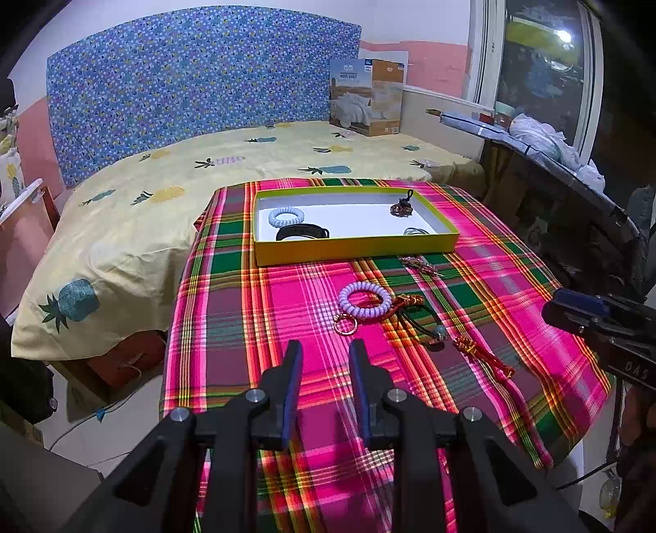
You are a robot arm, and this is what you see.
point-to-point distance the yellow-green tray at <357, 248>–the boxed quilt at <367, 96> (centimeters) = 136.4
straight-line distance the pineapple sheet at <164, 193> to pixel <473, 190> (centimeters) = 133.7
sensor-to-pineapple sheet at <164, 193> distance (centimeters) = 60.2
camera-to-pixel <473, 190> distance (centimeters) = 106.8
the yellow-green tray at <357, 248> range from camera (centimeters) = 29.4
